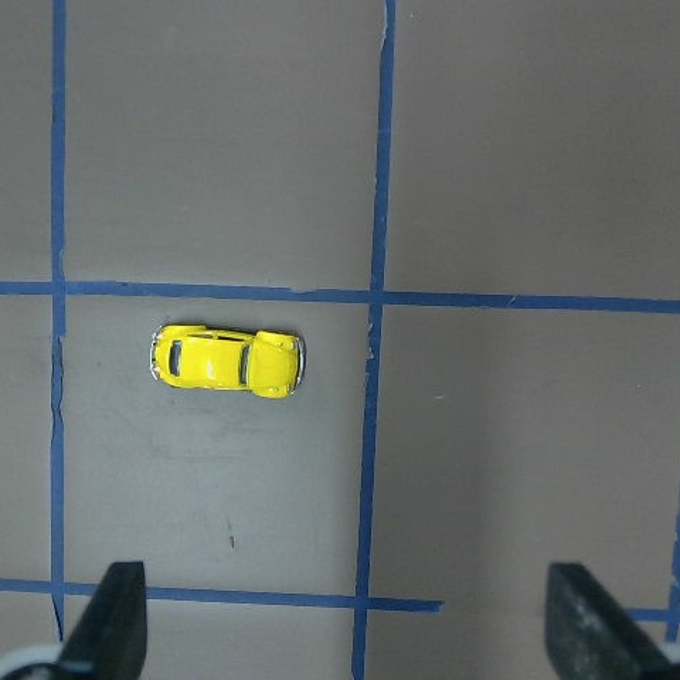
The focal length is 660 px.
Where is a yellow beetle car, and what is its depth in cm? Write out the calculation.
Pixel: (262, 361)
Edge pixels: (150, 350), (303, 368)
Apparent span = sqrt((303 - 150)^2 + (368 - 350)^2) = 154 px
Physical span: about 11.4 cm
Distance from the camera = focal length * physical span / apparent span = 660 * 11.4 / 154 = 48.9 cm
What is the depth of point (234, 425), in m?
0.506
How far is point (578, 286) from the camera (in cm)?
48.6
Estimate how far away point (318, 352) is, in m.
0.499
